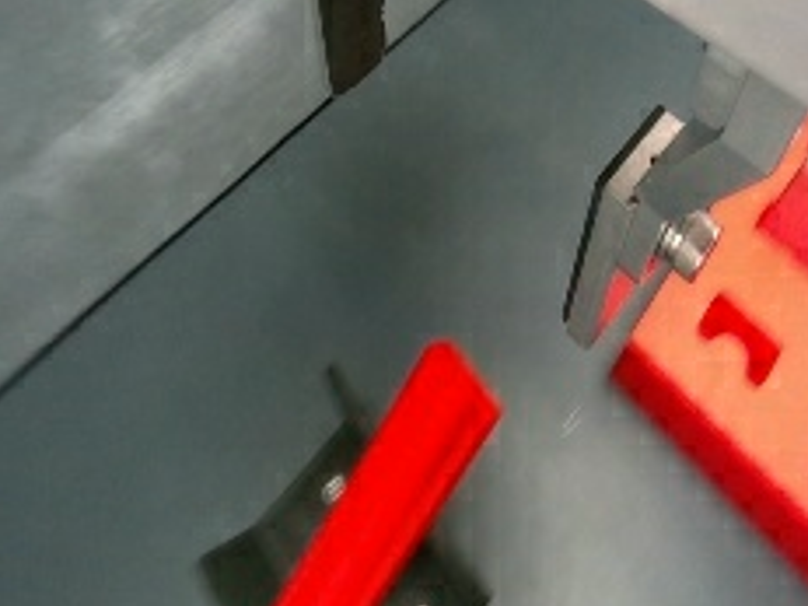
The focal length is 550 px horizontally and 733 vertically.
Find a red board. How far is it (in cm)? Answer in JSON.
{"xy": [431, 432], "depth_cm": 26.3}
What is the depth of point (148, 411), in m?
0.361
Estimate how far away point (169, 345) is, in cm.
37.6
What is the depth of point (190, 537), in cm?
33.3
